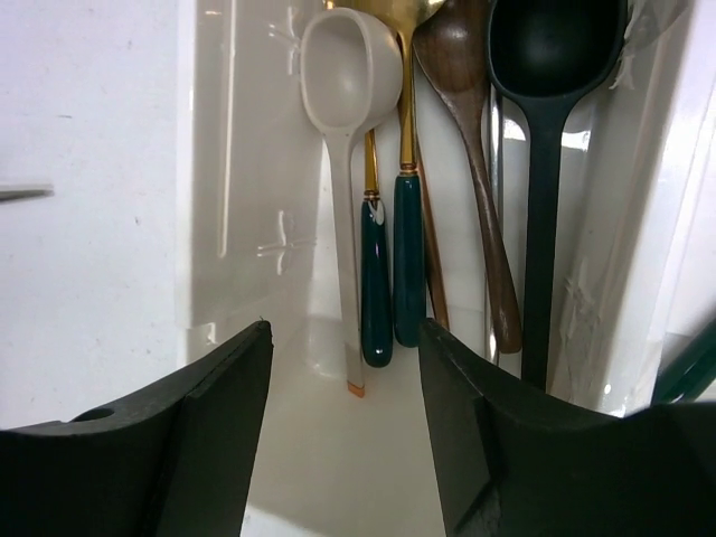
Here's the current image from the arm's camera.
Q: A point further along the ray from the black spoon at (548, 67) past the white spoon at (347, 134) lies on which side of the white spoon at (347, 134), left or right?
1) left
2) right
A: 1
Q: An instruction says 'move ___ from the white spoon at (347, 134) to reach the black spoon at (548, 67)' in the camera's view. Which word would make it wrong, left or right?
1) right
2) left
A: 2
Q: With the camera's leftward direction counted as positive, is the sideways correction the gripper needs to line up with the brown wooden spoon at (470, 134) positive or negative?
1) negative
2) positive
A: 1
